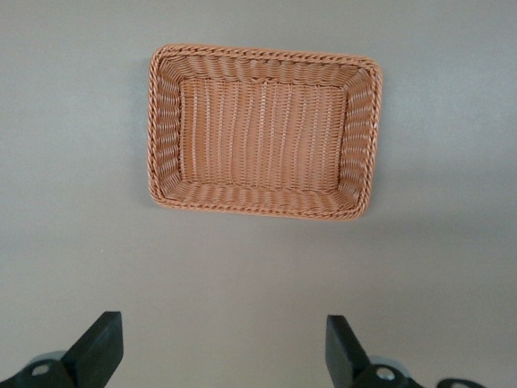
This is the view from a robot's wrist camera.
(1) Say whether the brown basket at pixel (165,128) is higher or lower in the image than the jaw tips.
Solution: higher
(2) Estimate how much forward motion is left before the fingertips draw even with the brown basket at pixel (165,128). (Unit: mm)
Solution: 399 millimeters
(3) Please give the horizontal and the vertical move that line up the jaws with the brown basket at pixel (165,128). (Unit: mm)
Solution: 119 millimeters to the left, 145 millimeters up
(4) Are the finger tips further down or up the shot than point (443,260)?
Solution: down
